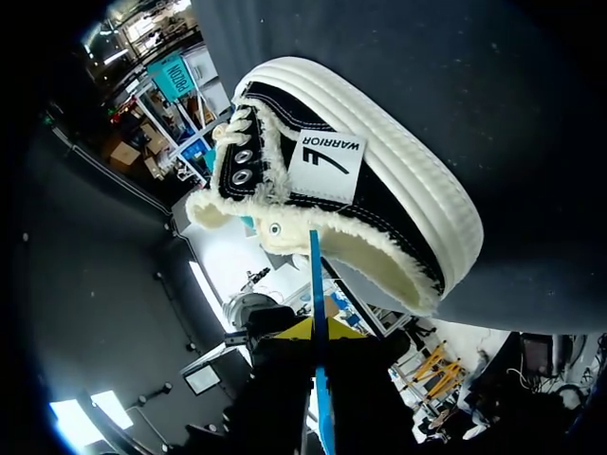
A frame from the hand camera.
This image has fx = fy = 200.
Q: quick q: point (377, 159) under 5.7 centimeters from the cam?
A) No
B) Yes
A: A)
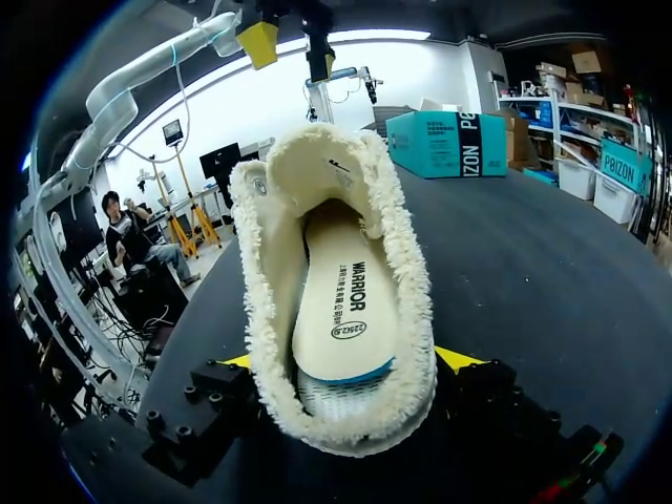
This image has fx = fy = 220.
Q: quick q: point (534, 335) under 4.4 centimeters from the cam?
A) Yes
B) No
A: B)
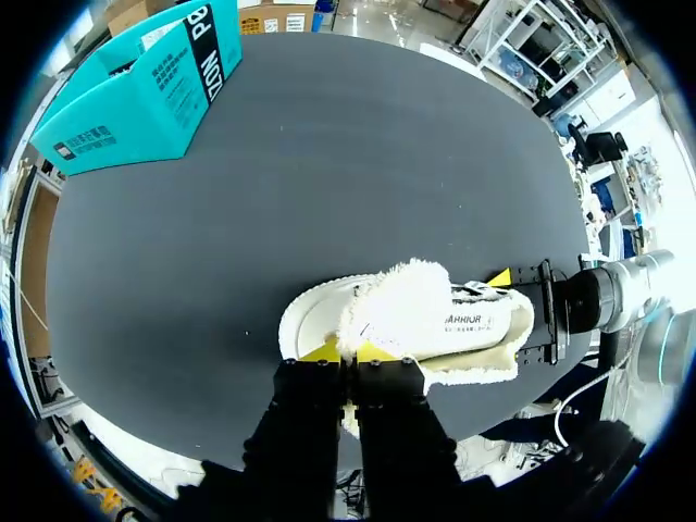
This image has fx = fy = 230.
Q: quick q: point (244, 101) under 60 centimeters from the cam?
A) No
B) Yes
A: B)
